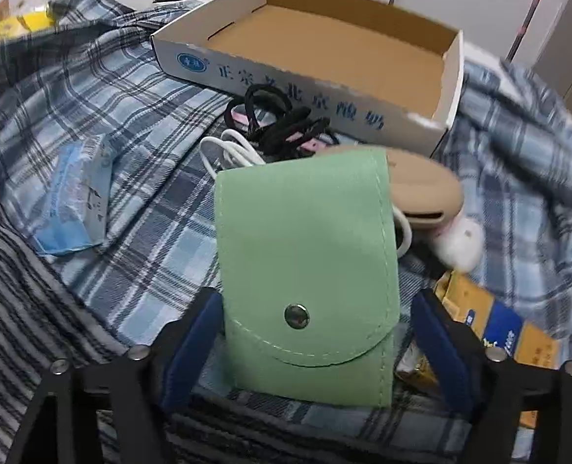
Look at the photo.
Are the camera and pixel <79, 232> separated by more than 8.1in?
no
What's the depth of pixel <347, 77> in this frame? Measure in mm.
Its depth is about 228mm.
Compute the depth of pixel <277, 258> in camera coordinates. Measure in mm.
Approximately 107mm.
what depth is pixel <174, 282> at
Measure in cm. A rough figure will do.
Its depth is about 15cm.
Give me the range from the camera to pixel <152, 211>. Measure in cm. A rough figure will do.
Estimated at 17cm.
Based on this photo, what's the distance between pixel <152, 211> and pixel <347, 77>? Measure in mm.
The distance is about 187mm.
